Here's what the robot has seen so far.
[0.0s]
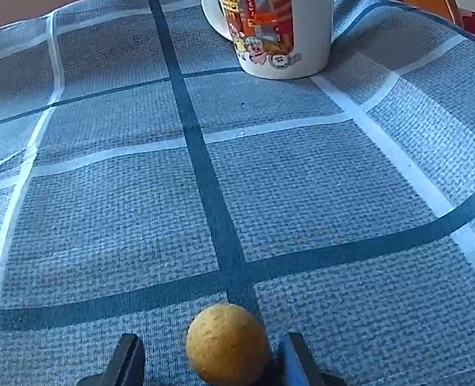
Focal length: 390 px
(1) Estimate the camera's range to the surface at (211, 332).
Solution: The surface at (211, 332) has a depth from the camera of 4.1 inches.
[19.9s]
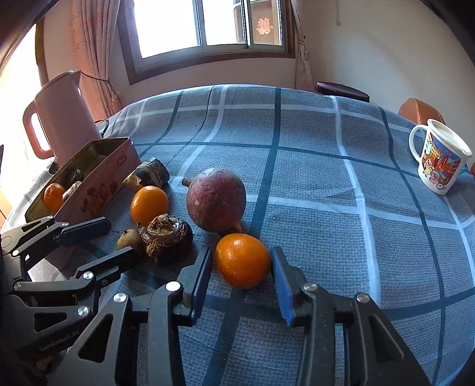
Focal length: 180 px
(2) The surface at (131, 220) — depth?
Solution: In this image, the depth of the surface at (131, 220) is roughly 6.8 inches.
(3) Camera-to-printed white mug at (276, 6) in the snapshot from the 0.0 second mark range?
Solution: From the look of it, the printed white mug at (276, 6) in the snapshot from the 0.0 second mark is 9.6 inches from the camera.
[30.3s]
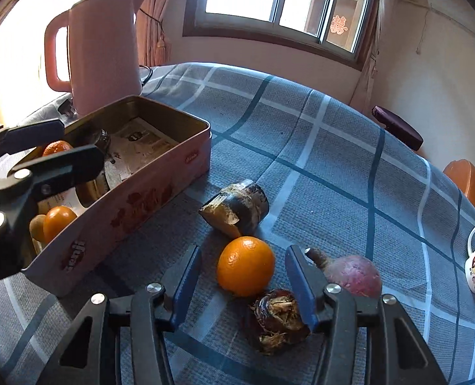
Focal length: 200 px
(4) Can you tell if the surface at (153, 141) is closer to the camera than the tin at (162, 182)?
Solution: No.
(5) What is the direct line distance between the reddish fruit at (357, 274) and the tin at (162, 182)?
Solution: The distance separating the reddish fruit at (357, 274) and the tin at (162, 182) is roughly 6.0 inches.
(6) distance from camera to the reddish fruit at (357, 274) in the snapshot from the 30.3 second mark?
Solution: The distance from the camera to the reddish fruit at (357, 274) in the snapshot from the 30.3 second mark is 3.6 inches.
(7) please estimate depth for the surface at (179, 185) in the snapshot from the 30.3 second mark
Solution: The surface at (179, 185) in the snapshot from the 30.3 second mark lies at roughly 6.8 inches from the camera.
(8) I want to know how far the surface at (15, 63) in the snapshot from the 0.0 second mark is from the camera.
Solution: The surface at (15, 63) in the snapshot from the 0.0 second mark sits 12.6 inches from the camera.
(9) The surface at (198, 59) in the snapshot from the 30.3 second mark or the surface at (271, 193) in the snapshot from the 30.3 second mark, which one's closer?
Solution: Of the surface at (271, 193) in the snapshot from the 30.3 second mark and the surface at (198, 59) in the snapshot from the 30.3 second mark, the shallower in depth is the surface at (271, 193) in the snapshot from the 30.3 second mark.
